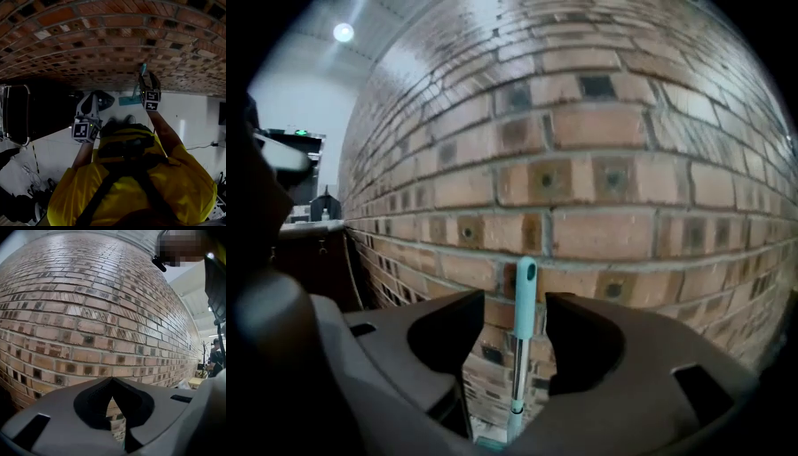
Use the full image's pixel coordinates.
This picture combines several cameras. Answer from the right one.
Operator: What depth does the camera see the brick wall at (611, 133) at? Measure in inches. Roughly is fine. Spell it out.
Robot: Four inches
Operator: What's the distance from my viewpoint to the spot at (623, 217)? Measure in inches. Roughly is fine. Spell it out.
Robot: Five inches
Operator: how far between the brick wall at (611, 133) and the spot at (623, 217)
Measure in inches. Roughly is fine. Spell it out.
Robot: Four inches
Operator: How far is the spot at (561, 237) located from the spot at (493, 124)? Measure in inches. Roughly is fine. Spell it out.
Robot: Seven inches
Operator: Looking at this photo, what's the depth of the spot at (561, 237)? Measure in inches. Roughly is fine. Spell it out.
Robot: Six inches
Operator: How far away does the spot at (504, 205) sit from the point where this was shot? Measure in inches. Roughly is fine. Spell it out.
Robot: Six inches
